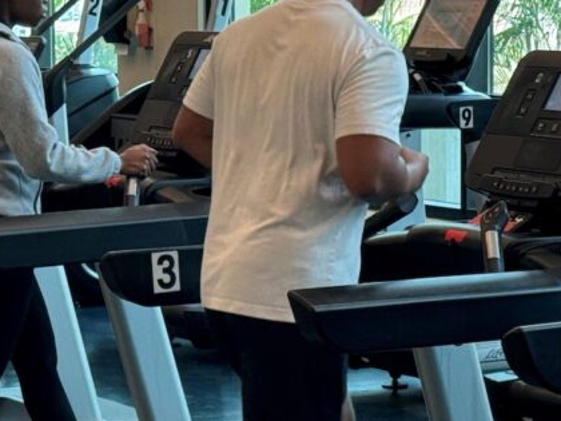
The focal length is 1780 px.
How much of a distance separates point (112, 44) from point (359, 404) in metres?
4.84

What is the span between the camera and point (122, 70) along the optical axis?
1005cm

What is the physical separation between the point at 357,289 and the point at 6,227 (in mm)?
952

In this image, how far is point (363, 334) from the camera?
2.62m

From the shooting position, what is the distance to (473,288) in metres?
2.82

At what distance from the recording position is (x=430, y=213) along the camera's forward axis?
8.93 meters

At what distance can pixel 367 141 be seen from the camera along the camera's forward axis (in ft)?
8.77

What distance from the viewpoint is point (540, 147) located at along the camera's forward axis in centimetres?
339

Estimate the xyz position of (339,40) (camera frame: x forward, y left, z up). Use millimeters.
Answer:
(2718, -90, 258)

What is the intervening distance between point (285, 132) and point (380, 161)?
175 mm

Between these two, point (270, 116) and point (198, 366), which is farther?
point (198, 366)

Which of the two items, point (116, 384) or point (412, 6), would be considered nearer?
point (116, 384)

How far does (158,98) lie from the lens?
15.1 feet

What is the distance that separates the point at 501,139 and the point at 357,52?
840mm

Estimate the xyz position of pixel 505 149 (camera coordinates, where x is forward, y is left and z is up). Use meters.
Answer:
(3.46, -0.43, 0.12)

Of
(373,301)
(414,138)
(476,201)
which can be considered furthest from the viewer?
(476,201)

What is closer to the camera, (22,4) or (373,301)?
(373,301)

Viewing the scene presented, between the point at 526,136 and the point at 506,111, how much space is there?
10 centimetres

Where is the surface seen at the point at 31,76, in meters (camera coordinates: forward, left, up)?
(3.41, 0.48, 0.26)

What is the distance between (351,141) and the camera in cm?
268

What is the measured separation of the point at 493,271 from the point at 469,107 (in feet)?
7.37

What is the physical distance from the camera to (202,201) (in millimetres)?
3951

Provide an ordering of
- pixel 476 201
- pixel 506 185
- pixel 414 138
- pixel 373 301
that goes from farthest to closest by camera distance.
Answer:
pixel 476 201 → pixel 414 138 → pixel 506 185 → pixel 373 301
